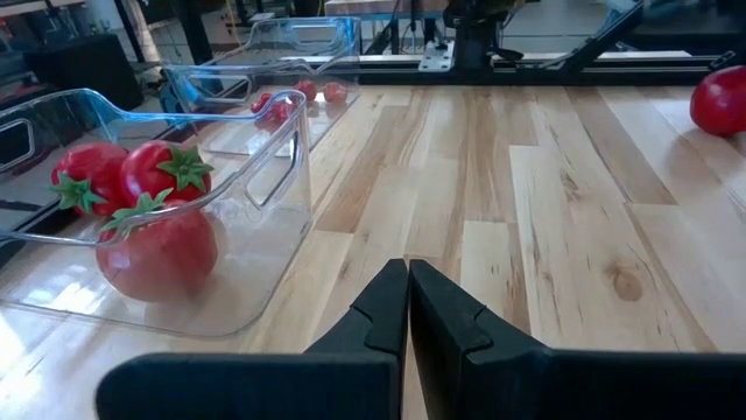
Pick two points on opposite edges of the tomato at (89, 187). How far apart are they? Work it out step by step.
Physical size ≈ 6.1 cm
Endpoints: (89, 144), (89, 214)
Size in pixels = 214 - 144 = 70 px
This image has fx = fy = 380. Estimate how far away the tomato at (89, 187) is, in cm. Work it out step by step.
Depth = focal length · physical size / size in pixels = 380 · 6.1 / 70 = 33.1 cm
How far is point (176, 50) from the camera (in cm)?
402.6
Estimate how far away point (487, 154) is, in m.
0.40
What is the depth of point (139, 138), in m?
0.37
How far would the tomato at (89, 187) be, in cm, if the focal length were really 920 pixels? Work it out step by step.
Depth = focal length · physical size / size in pixels = 920 · 6.1 / 70 = 80.2 cm
